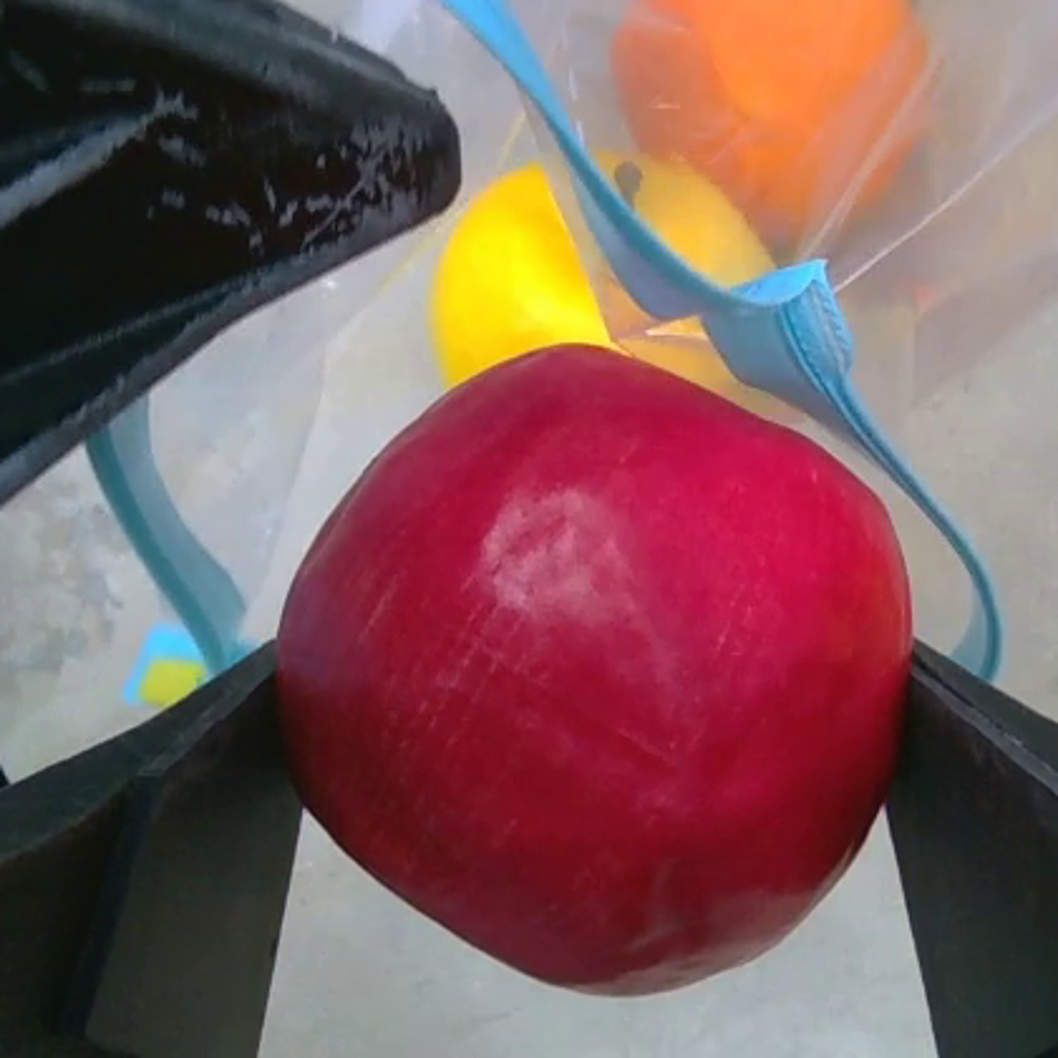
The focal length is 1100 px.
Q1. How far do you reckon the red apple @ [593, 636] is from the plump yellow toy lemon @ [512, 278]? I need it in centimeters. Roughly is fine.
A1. Approx. 14 cm

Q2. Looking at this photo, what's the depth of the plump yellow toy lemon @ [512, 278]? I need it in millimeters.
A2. Approx. 234 mm

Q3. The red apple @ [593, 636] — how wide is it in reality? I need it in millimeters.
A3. Approx. 65 mm

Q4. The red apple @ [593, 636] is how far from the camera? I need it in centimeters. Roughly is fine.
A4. Approx. 10 cm

